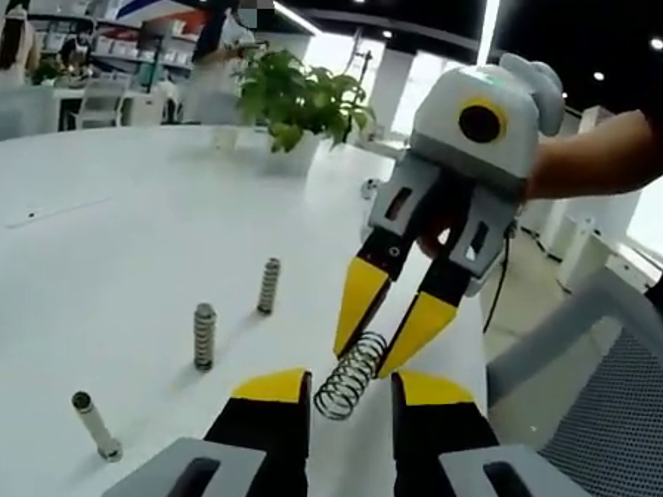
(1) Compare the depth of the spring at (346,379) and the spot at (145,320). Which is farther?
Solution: spot at (145,320)
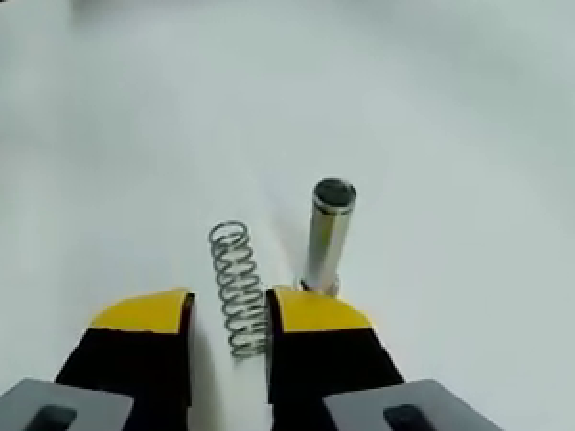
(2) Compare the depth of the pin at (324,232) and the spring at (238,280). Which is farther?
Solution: spring
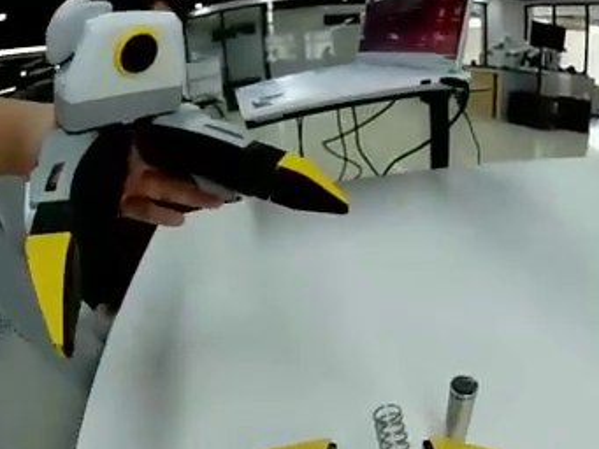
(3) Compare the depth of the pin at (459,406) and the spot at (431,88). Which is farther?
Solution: spot at (431,88)
